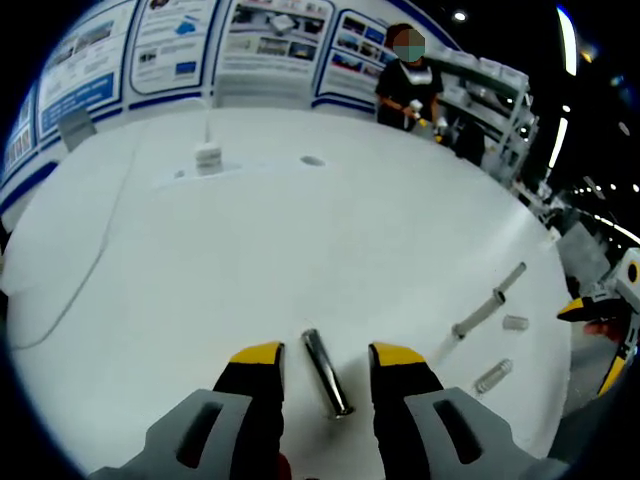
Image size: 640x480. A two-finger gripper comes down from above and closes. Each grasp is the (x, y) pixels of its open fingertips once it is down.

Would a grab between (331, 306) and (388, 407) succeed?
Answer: No

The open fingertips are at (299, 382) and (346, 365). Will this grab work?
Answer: Yes

